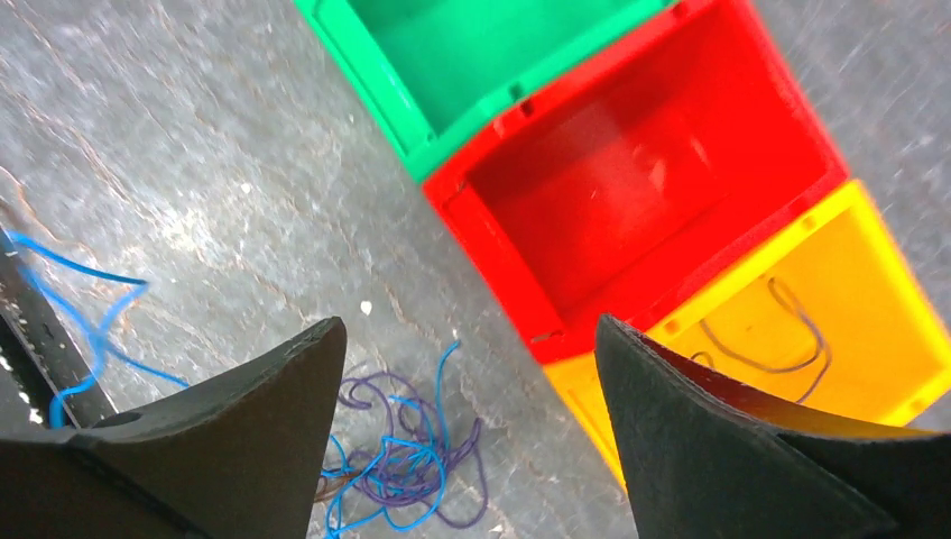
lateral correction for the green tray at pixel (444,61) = Left
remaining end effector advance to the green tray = 20.3 cm
